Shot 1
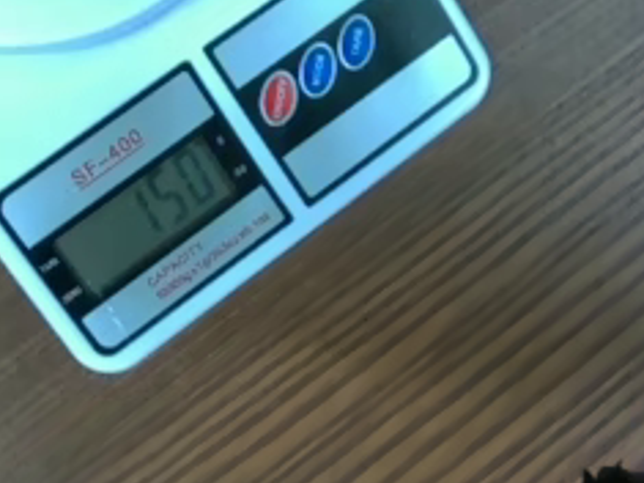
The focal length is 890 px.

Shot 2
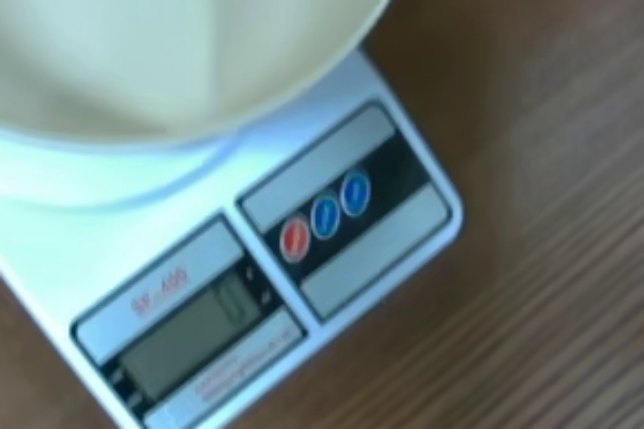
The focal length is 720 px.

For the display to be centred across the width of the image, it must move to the right.
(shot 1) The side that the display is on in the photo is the left.
